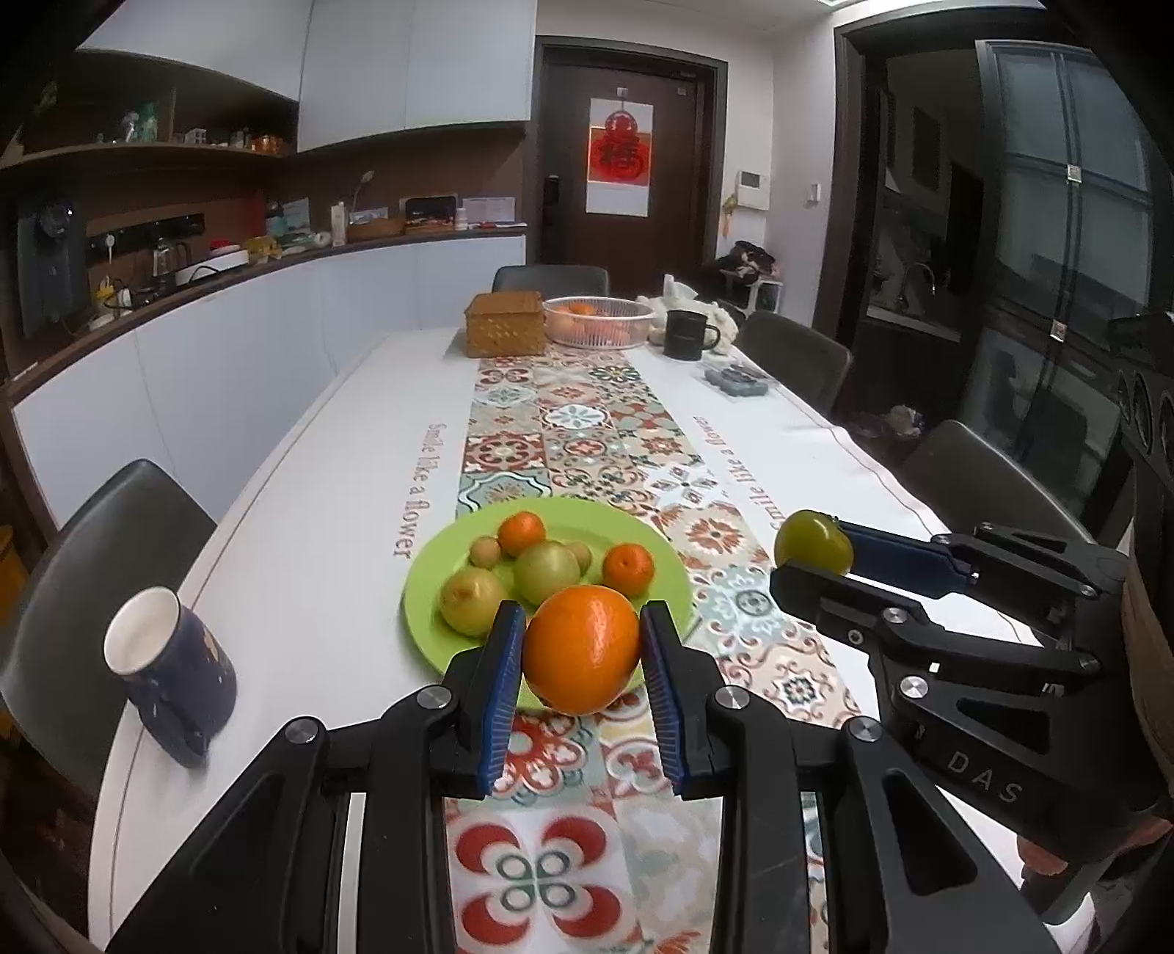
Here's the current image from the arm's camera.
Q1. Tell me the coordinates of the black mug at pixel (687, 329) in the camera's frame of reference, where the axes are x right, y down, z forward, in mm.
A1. (217, -348, 869)

